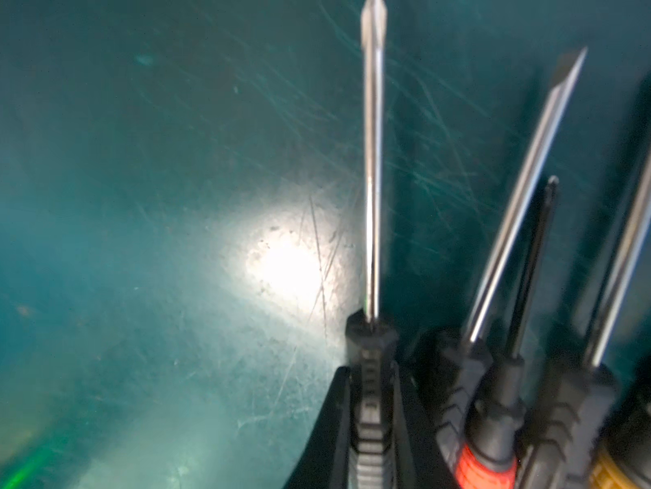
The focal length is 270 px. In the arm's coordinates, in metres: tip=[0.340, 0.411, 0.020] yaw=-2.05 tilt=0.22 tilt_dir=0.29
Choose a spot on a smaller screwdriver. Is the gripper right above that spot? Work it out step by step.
Smaller screwdriver: pixel (495, 418)
Spot straight below the gripper: (376, 381)
Gap right in the image ≈ 0.037 m
Gap up in the image ≈ 0.007 m, after correcting for the viewing angle (in raw pixels, the point is below the landing spot)
Image right, in the arm's axes = (cos(yaw), sin(yaw)) = (cos(-2.05), sin(-2.05)) = (-0.461, -0.887)
Image up, in the arm's axes = (-sin(yaw), cos(yaw)) = (0.887, -0.461)
Move = gap right * image right + gap up * image up = 0.037 * (-0.461, -0.887) + 0.007 * (0.887, -0.461) = (-0.011, -0.036) m
Goal = tip + move = (0.340, 0.411) + (-0.011, -0.036) = (0.329, 0.375) m
Distance to move = sqrt((-0.011)^2 + (-0.036)^2) = 0.038 m
Lined up (within 0.02 m)? 0.038 >= 0.02, so no
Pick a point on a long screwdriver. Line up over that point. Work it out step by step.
Long screwdriver: pixel (579, 391)
Spot straight below the gripper: (376, 381)
Gap right in the image ≈ 0.058 m
Gap up in the image ≈ 0.017 m, after correcting for the viewing angle (in raw pixels, the point is below the landing spot)
Image right, in the arm's axes = (cos(yaw), sin(yaw)) = (cos(-2.05), sin(-2.05)) = (-0.461, -0.887)
Image up, in the arm's axes = (-sin(yaw), cos(yaw)) = (0.887, -0.461)
Move = gap right * image right + gap up * image up = 0.058 * (-0.461, -0.887) + 0.017 * (0.887, -0.461) = (-0.012, -0.059) m
Goal = tip + move = (0.340, 0.411) + (-0.012, -0.059) = (0.328, 0.352) m
Distance to move = sqrt((-0.012)^2 + (-0.059)^2) = 0.060 m
Already lined up (within 0.02 m)? 0.060 >= 0.02, so no
